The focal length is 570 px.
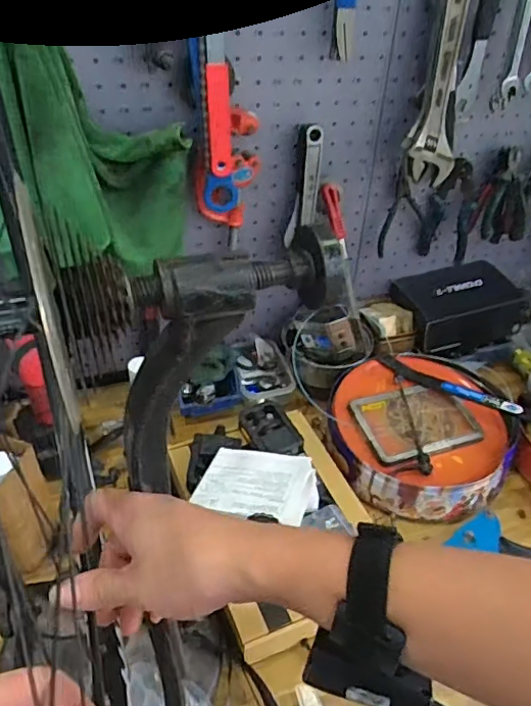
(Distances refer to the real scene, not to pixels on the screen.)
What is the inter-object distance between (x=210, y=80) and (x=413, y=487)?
603mm

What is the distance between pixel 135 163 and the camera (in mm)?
761

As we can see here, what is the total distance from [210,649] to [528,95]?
0.95 metres

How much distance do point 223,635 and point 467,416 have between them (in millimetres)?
492

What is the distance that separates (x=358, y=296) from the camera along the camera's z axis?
1083mm

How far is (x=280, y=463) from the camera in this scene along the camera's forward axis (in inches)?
29.88

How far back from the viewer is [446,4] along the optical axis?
0.76m

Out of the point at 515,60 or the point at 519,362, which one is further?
the point at 519,362

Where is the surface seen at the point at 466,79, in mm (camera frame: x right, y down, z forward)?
(296, -403, 829)

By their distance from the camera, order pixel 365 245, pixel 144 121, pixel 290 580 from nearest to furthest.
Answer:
1. pixel 290 580
2. pixel 144 121
3. pixel 365 245

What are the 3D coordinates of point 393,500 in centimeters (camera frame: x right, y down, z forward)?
(18.7, 21.6, 81.5)

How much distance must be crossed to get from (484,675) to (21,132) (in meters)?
0.72

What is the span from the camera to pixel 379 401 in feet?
2.94

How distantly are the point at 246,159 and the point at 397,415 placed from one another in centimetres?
44.9

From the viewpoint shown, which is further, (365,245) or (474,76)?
(365,245)

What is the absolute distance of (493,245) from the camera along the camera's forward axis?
3.544 ft

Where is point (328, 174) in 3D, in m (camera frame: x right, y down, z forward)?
(0.100, -0.282, 0.899)

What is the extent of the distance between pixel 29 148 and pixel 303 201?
384 mm

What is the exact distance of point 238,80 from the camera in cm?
77.8

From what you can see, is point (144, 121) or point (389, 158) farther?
point (389, 158)

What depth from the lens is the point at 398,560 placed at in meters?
0.28

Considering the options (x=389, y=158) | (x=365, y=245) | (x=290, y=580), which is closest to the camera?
(x=290, y=580)

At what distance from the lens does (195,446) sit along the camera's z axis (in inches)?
32.66
